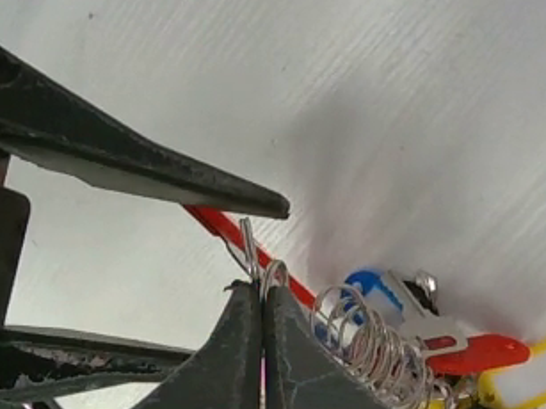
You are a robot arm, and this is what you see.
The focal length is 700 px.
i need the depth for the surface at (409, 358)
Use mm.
268 mm

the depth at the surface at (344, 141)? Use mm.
299 mm

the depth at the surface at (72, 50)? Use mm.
352 mm

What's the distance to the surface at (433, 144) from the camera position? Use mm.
284 mm

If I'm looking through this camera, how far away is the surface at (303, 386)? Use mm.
90 mm

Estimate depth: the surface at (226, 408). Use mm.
82 mm

